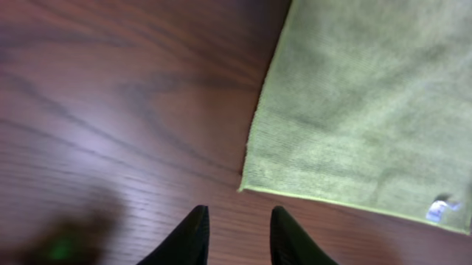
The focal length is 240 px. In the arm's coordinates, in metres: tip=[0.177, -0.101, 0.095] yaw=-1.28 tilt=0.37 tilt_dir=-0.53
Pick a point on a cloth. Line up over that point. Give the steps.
Cloth: pixel (359, 144)
Going straight down, the gripper lands at: (201, 147)
Offset right in the image ≈ 0.155 m
Offset up in the image ≈ -0.007 m
Image right, in the arm's axes = (cos(yaw), sin(yaw)) = (cos(-1.28), sin(-1.28)) = (0.287, -0.958)
Image up, in the arm's axes = (-sin(yaw), cos(yaw)) = (0.958, 0.287)
Move = offset right * image right + offset up * image up = 0.155 * (0.287, -0.958) + (-0.007) * (0.958, 0.287) = (0.038, -0.150) m
Target = tip + move = (0.177, -0.101) + (0.038, -0.150) = (0.215, -0.251) m
Length of the move = sqrt(0.038^2 + (-0.150)^2) = 0.155 m
Lined up already (within 0.02 m)? 0.155 >= 0.02, so no
